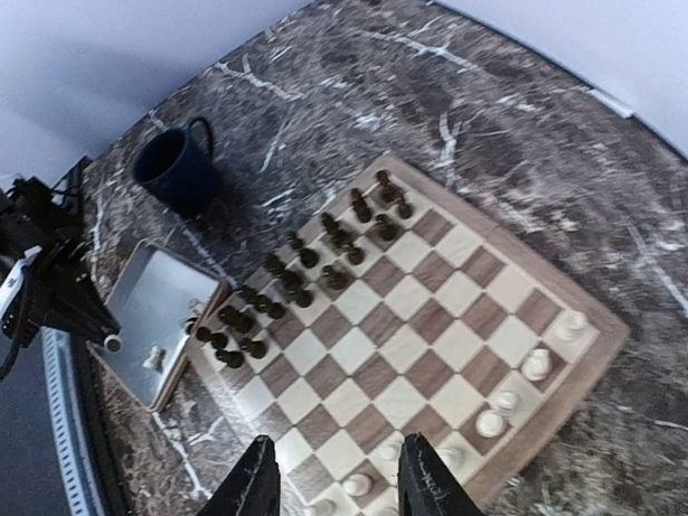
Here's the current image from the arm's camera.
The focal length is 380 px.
(1) Give the depth of the surface at (461, 71) relative to the camera. [centimetres] Answer in JSON.
Solution: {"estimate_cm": 44.0}
(2) Find the depth of the surface at (417, 316). [centimetres] Answer in JSON.
Solution: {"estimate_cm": 29.8}
(3) Looking at this photo, what's the depth of the surface at (559, 59) (centimetres)? Answer in JSON.
Solution: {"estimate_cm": 41.5}
(4) Depth reading at the surface at (590, 190) (centimetres)? Answer in JSON.
Solution: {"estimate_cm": 32.0}
(5) which of the surface at (581, 159) and the surface at (163, 22) does the camera see from farther away
Answer in JSON.
Solution: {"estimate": "surface at (163, 22)"}
(6) distance camera the surface at (463, 216)
[centimetres] Answer in JSON.
Solution: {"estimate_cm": 32.4}
